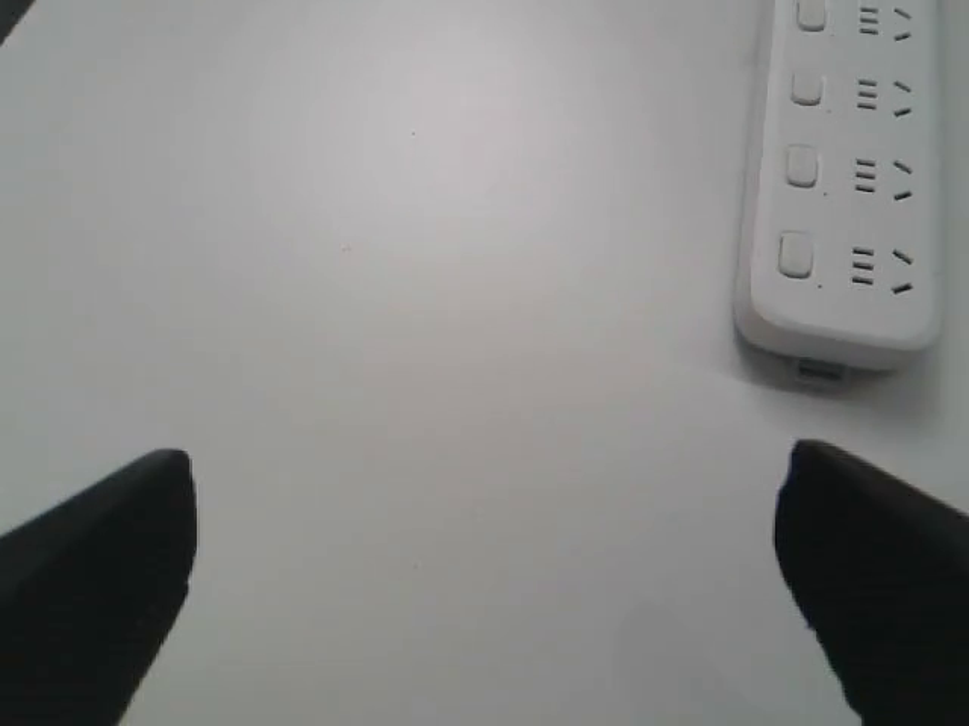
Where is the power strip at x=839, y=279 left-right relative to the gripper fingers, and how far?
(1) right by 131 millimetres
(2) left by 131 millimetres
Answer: 1
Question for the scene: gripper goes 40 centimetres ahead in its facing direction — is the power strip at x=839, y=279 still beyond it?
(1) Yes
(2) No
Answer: 2
